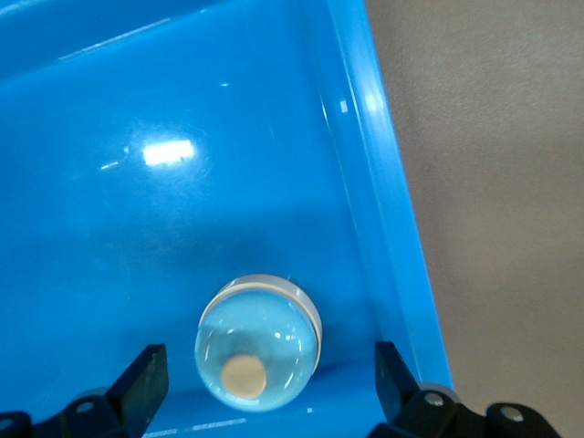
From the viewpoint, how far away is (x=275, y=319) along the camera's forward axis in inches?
6.28

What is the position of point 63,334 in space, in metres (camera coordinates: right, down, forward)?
(-0.137, 0.068, 0.207)

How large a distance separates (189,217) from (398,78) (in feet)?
0.407

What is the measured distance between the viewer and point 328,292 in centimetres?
18.3

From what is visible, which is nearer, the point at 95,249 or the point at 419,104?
the point at 419,104

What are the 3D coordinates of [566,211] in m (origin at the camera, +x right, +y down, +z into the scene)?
(0.128, -0.004, 0.164)

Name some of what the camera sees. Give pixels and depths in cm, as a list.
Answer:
- bell (258, 342): 15.6 cm

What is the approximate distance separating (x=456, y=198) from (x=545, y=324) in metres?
0.077

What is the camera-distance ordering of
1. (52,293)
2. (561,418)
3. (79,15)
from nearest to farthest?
(79,15) → (561,418) → (52,293)

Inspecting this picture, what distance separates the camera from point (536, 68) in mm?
157

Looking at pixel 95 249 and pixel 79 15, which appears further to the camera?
pixel 95 249

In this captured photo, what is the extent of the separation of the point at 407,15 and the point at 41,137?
7.68 inches

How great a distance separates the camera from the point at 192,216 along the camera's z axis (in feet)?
0.605

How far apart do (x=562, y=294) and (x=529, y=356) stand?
0.116 feet

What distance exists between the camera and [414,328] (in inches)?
5.84

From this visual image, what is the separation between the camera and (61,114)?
18.3cm

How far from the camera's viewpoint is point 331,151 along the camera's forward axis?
0.559 ft

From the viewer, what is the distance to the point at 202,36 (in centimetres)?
16.8
